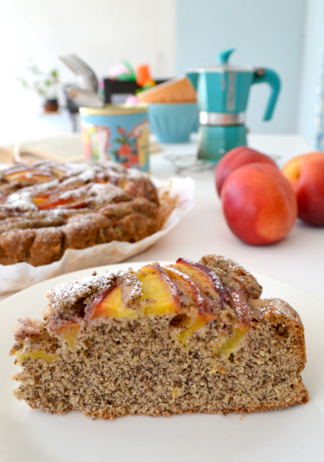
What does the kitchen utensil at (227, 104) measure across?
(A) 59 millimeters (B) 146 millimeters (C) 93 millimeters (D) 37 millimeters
B
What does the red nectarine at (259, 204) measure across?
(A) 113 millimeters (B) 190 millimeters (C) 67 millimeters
C
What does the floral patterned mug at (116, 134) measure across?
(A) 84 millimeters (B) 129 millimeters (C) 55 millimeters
A
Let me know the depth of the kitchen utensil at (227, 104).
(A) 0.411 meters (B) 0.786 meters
B
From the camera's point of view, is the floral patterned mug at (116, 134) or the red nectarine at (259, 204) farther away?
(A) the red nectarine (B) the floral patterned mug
B
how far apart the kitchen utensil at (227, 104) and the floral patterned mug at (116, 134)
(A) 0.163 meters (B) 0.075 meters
A
